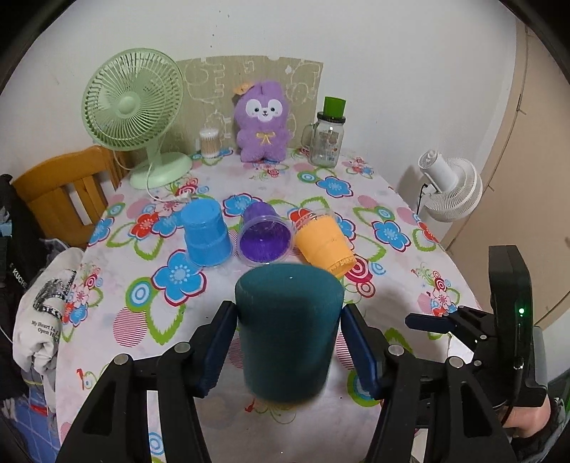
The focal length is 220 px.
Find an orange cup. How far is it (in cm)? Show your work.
Pixel: (319, 238)
Edge pixels: (304, 256), (343, 234)
Span in pixels = √((343 - 304)² + (256 - 234)²) = 45 px
Real span ≈ 5.9 cm
Distance = focal length · real span / span in pixels = 220 · 5.9 / 45 = 28.8 cm
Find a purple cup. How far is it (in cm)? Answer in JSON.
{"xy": [266, 237], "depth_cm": 33.9}
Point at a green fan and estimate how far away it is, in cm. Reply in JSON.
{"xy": [133, 95], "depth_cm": 24.0}
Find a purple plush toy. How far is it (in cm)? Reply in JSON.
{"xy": [262, 110], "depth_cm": 45.5}
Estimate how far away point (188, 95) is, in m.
0.43
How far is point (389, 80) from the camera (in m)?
0.50
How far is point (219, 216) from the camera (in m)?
0.26
